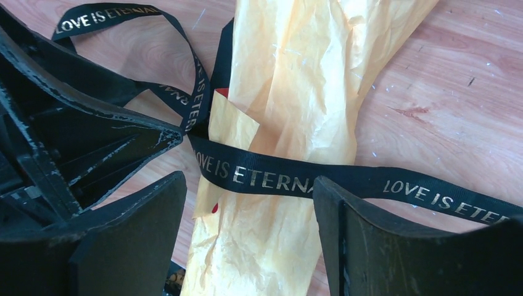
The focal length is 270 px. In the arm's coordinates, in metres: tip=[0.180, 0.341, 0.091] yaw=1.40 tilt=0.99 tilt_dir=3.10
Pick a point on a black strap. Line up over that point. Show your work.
Black strap: at (249, 172)
Going straight down, the gripper lands at: (253, 178)
Offset right in the picture: about -0.001 m
Offset up in the picture: about 0.003 m
Picture right, in the arm's axes = (cos(yaw), sin(yaw)) = (cos(1.40), sin(1.40)) = (0.170, 0.985)
Picture up, in the arm's axes = (-sin(yaw), cos(yaw)) = (-0.985, 0.170)
Move = offset right * picture right + offset up * picture up = -0.001 * (0.170, 0.985) + 0.003 * (-0.985, 0.170) = (-0.003, 0.000) m
New position = tip + move = (0.180, 0.341) + (-0.003, 0.000) = (0.177, 0.341) m
Length of the move = sqrt((-0.003)^2 + 0.000^2) = 0.003 m
Lined up already (within 0.02 m)? 0.003 < 0.02, so yes
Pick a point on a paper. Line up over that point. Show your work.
Paper: at (314, 47)
Going straight down, the gripper lands at: (253, 178)
Offset right in the picture: about 0.040 m
Offset up in the picture: about 0.076 m
Picture right, in the arm's axes = (cos(yaw), sin(yaw)) = (cos(1.40), sin(1.40)) = (0.170, 0.985)
Picture up, in the arm's axes = (-sin(yaw), cos(yaw)) = (-0.985, 0.170)
Move = offset right * picture right + offset up * picture up = 0.040 * (0.170, 0.985) + 0.076 * (-0.985, 0.170) = (-0.068, 0.052) m
New position = tip + move = (0.180, 0.341) + (-0.068, 0.052) = (0.112, 0.393) m
Length of the move = sqrt((-0.068)^2 + 0.052^2) = 0.086 m
Lined up already (within 0.02 m)? 0.086 >= 0.02, so no
